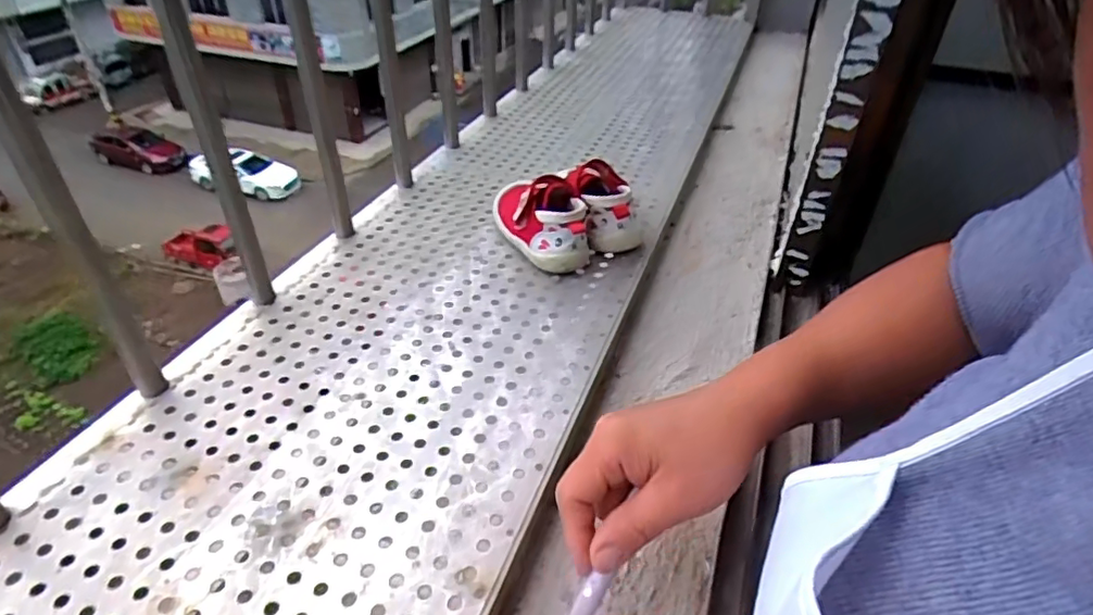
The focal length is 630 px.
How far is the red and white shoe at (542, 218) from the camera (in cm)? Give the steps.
Edges: (547, 174), (548, 273)
True size across the line of sight ≈ 9.5 cm
Size in pixels = √((548 − 547)² + (273 − 174)²) = 99 px
Distance from the camera = focal length × true size ÷ size in pixels = 630 × 9.5 ÷ 99 = 60.5 cm
